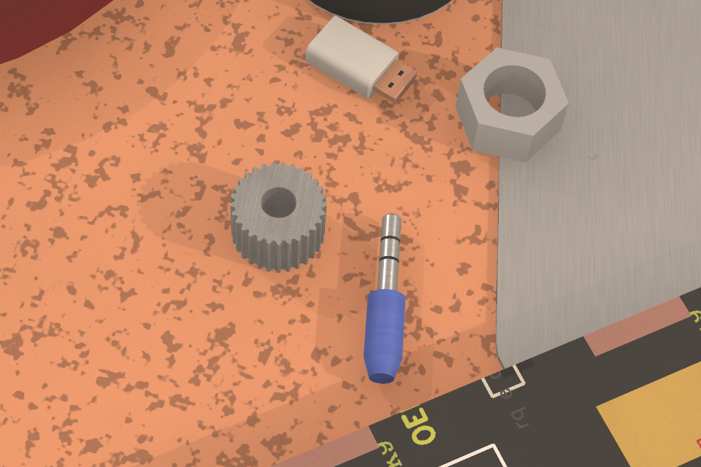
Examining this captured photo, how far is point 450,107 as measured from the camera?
1.780ft

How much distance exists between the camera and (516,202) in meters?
0.52

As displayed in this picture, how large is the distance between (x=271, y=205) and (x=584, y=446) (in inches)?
5.09

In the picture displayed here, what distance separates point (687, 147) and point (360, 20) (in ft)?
0.40

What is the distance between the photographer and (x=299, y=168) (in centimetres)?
50.5

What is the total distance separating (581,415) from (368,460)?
0.07 m

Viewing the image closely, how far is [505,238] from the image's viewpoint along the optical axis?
1.691 ft

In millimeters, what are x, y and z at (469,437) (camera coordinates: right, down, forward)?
(35, 60, 458)

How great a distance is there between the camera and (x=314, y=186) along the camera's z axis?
0.50 meters

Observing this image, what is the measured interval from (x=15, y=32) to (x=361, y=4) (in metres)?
0.12

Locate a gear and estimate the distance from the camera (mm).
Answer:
[285, 202], 509 mm

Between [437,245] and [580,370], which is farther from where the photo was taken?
[437,245]

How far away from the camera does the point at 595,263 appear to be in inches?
20.19

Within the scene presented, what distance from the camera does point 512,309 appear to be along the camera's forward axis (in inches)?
19.80

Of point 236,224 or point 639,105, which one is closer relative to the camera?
point 236,224

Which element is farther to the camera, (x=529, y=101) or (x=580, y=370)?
(x=529, y=101)

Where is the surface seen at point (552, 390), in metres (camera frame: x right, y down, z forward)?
(0.060, 0.047, 0.467)

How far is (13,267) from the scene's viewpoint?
50.4 cm
